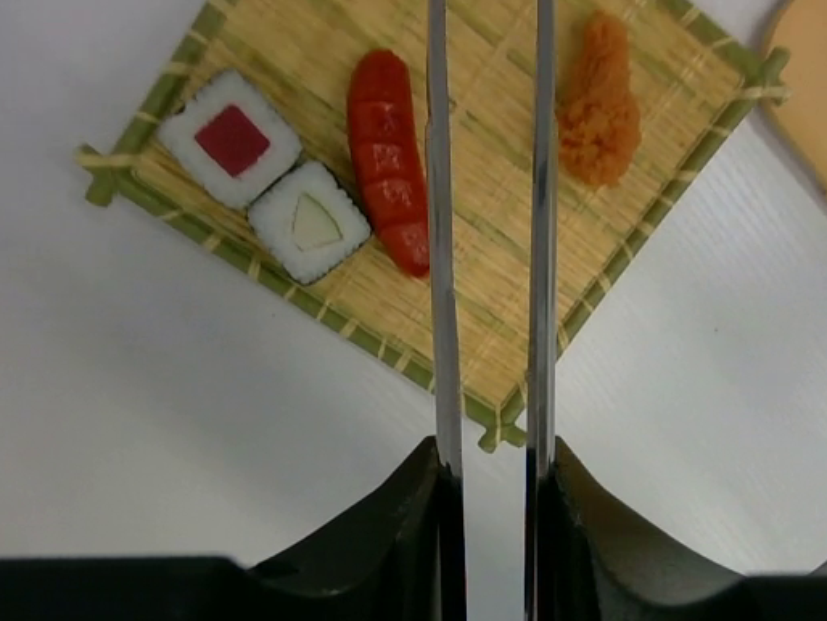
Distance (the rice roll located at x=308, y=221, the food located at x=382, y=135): 1.8 in.
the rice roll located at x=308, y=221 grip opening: 1.5 in.
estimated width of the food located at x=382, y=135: 1.0 in.
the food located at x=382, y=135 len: 3.4 in.
